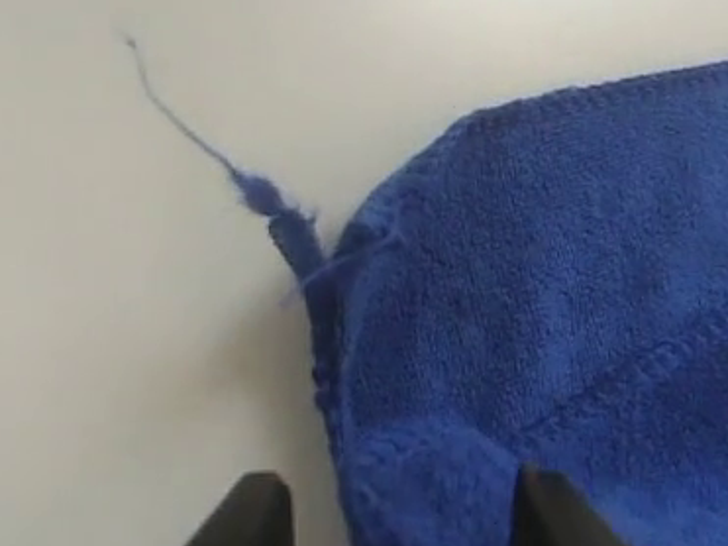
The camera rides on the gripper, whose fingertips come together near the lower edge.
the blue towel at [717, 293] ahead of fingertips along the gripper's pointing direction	108 millimetres
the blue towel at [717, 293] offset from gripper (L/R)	Right: 74 millimetres
